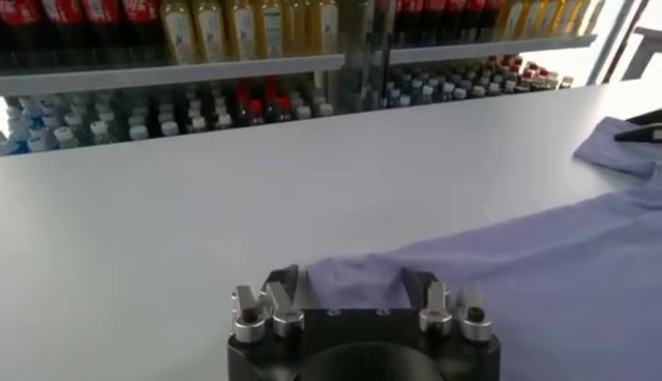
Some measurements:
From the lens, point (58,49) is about 0.72m away.
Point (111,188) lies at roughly 0.30m from the camera.
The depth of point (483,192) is 0.32m.
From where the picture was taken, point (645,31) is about 1.07m away.
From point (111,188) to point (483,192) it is 0.34m.
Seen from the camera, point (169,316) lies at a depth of 0.21m.
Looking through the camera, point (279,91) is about 1.05m away.
